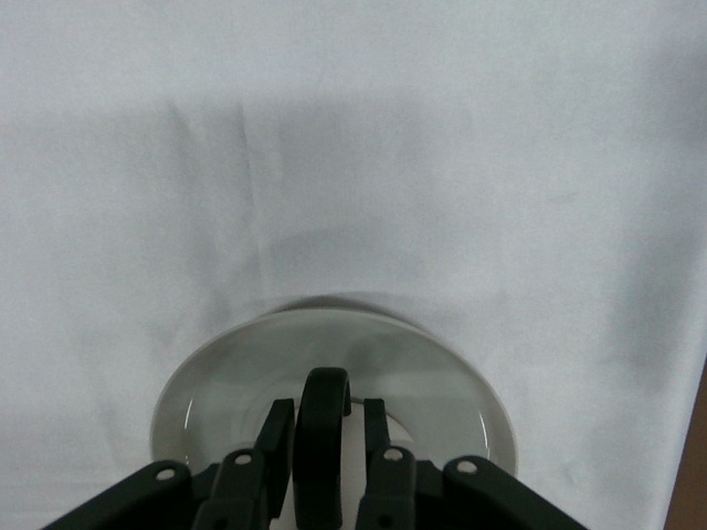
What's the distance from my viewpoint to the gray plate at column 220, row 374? About 20.9 centimetres.
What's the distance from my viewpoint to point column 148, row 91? About 17.6 centimetres.
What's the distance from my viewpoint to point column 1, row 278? About 21.2 centimetres.
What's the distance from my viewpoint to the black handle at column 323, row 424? About 14.9 centimetres.
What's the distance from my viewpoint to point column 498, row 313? About 19.8 centimetres.
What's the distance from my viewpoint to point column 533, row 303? About 19.5 centimetres.
